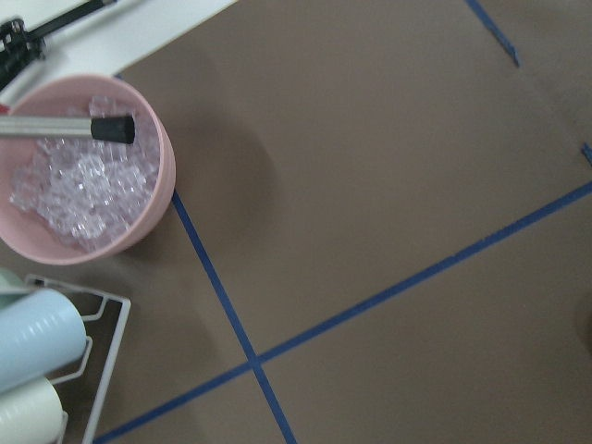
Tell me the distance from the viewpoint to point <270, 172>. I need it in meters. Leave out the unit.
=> 0.489
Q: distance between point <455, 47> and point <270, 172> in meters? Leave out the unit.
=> 0.246
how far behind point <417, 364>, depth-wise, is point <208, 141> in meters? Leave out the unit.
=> 0.076
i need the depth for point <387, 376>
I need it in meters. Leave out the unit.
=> 0.435
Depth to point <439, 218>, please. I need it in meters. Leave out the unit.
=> 0.449
